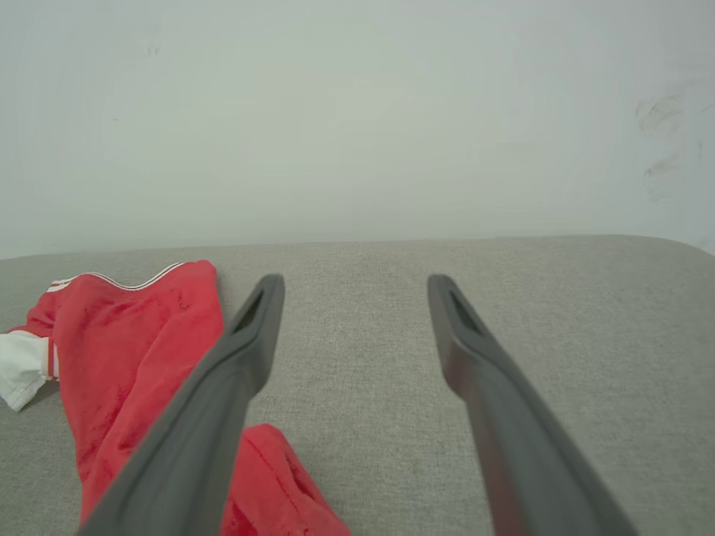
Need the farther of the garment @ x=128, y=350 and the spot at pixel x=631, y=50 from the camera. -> The spot at pixel x=631, y=50.
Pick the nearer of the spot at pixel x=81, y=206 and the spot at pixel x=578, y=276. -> The spot at pixel x=578, y=276.
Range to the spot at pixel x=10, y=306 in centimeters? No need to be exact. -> 41 centimetres.
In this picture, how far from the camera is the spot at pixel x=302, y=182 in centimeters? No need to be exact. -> 61 centimetres.
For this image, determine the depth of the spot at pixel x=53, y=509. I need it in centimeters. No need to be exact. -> 21 centimetres.
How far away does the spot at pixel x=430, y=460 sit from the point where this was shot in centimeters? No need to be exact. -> 22 centimetres.
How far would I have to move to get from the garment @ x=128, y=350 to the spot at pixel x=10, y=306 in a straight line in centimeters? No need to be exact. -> 25 centimetres.
